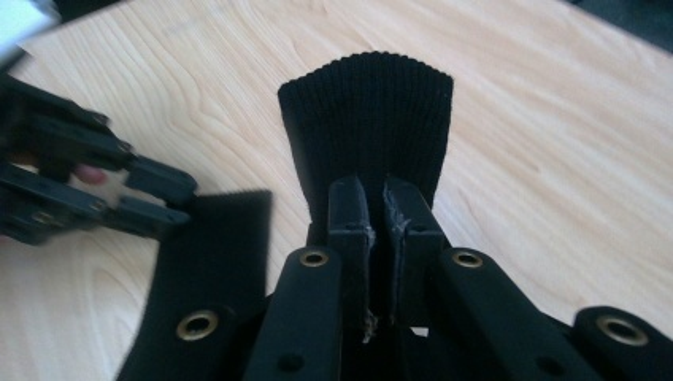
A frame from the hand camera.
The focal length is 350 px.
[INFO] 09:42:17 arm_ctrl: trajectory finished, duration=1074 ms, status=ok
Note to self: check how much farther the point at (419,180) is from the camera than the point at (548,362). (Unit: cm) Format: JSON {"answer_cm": 6.4}
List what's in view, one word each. Grippers, fabric, table
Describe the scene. A black gripper in the foreground holds a piece of black ribbed fabric over a light wood-grain surface. Another black gripper reaches in from the left, next to more dark fabric.
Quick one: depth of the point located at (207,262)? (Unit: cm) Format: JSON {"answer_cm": 21.8}
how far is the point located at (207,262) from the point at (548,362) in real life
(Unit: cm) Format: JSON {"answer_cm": 20.5}
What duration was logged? 1074 ms
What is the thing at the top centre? Black ribbed fabric
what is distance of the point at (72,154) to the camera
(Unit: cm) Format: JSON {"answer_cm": 19.4}
